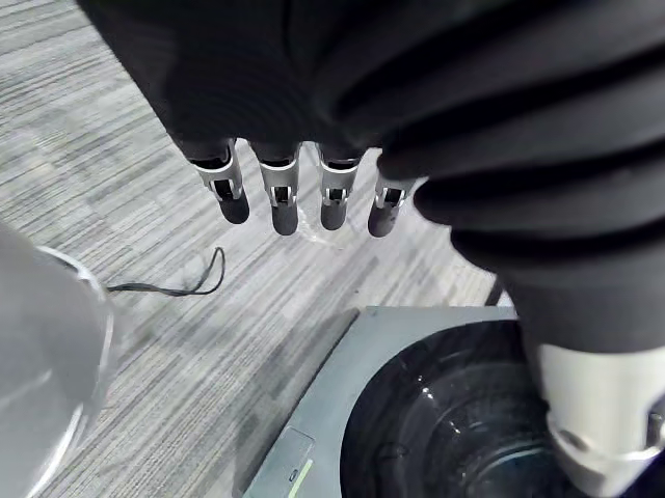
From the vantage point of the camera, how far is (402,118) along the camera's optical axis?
0.222 ft

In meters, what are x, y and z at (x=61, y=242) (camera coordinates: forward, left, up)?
(0.480, 0.424, 0.026)

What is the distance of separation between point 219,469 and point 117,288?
39.3 centimetres

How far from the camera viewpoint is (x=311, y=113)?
0.264 feet

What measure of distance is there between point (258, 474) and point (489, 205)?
754 mm

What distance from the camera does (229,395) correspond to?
626 mm

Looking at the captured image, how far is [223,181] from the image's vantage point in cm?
13.9

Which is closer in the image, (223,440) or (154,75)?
(154,75)

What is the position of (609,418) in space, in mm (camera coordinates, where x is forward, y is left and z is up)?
(141, -120, -71)

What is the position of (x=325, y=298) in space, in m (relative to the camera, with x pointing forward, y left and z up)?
(0.774, 0.038, -0.096)

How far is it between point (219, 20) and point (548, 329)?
12.7cm

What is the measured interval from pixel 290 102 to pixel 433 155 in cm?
3.8

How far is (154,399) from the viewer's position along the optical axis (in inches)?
21.72

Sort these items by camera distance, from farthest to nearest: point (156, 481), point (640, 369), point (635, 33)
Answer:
point (156, 481), point (640, 369), point (635, 33)

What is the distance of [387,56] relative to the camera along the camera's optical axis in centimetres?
5.7

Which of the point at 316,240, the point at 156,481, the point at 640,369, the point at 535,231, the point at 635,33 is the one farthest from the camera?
the point at 316,240

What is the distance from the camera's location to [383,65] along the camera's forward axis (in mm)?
61

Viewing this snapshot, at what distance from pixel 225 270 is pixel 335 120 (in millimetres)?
604

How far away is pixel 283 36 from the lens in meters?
0.063

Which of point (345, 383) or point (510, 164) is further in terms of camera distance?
point (345, 383)

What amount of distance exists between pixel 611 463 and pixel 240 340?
595 millimetres

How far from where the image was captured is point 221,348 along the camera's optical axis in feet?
2.039

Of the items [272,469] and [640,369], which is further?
[272,469]
